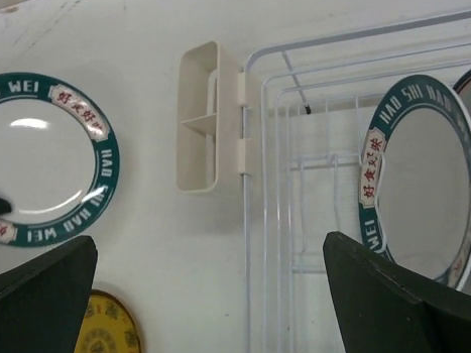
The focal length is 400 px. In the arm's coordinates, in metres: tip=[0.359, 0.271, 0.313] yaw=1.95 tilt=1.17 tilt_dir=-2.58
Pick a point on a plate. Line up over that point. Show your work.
Plate: at (24, 136)
Where the gripper would land: (328, 274)
Offset right in the image ~ -0.286 m
Offset up in the image ~ 0.146 m
Image right, in the arm's axes = (cos(yaw), sin(yaw)) = (cos(1.95), sin(1.95)) = (-0.370, 0.929)
Image up, in the arm's axes = (-sin(yaw), cos(yaw)) = (-0.929, -0.370)
Move = offset right * image right + offset up * image up = -0.286 * (-0.370, 0.929) + 0.146 * (-0.929, -0.370) = (-0.030, -0.320) m
New position = tip + move = (0.359, 0.271) + (-0.030, -0.320) = (0.329, -0.049) m
Distance to move = sqrt((-0.030)**2 + (-0.320)**2) = 0.321 m
Already lined up (within 0.02 m)? 0.321 >= 0.02, so no
